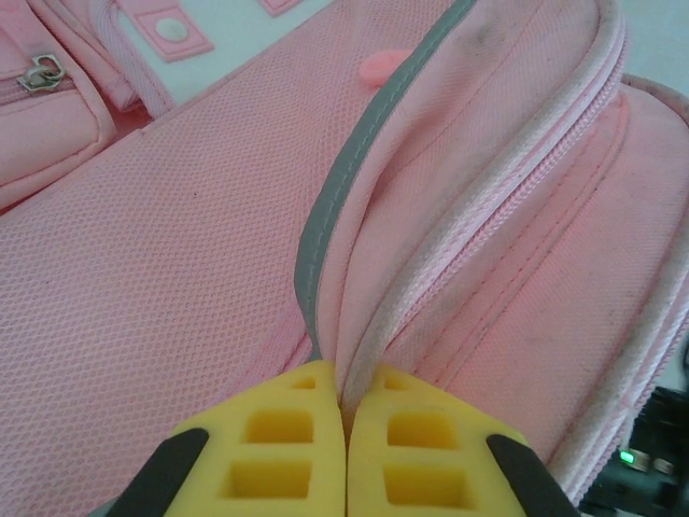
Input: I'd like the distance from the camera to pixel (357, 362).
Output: 7.8 centimeters
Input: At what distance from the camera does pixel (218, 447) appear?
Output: 6.0 centimeters
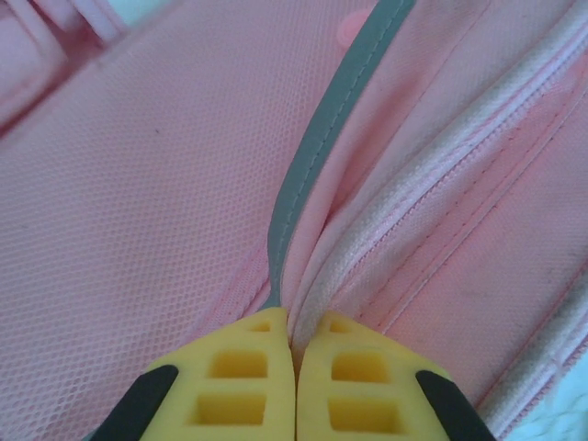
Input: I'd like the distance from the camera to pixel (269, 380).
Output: 6.0 centimeters
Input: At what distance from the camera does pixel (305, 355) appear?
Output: 6.8 centimeters
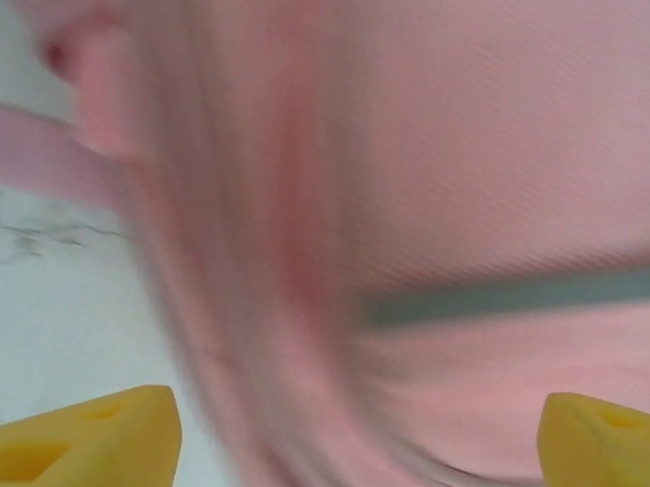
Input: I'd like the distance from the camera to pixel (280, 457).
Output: 20.0 centimeters
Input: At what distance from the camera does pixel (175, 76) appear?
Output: 18.1 centimeters
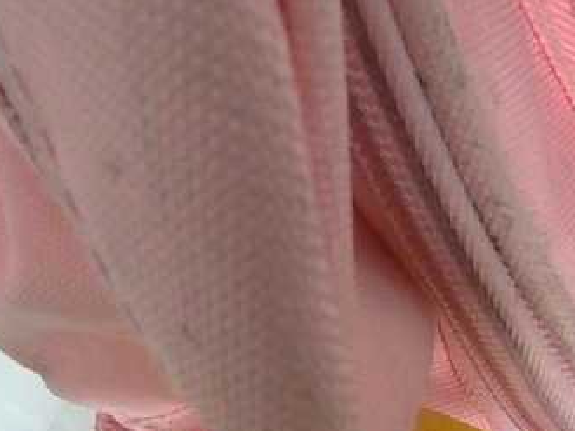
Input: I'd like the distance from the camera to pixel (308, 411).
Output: 5.2 centimeters
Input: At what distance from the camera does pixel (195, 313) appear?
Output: 5.3 centimeters
